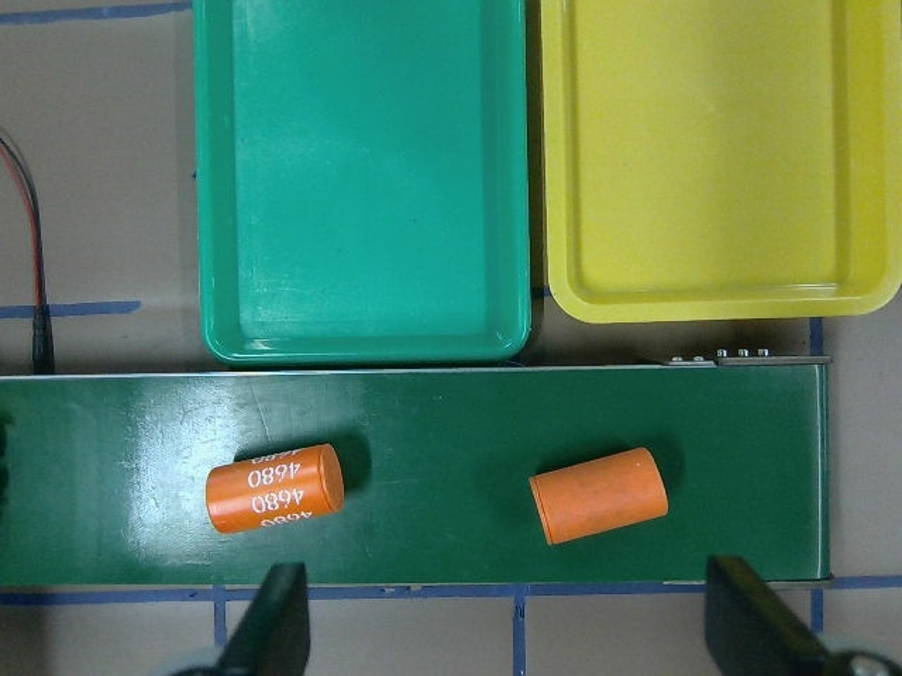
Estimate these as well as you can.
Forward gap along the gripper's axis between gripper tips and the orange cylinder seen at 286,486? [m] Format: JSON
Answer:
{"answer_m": 0.270}
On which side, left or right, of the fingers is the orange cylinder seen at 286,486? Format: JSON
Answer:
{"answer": "left"}
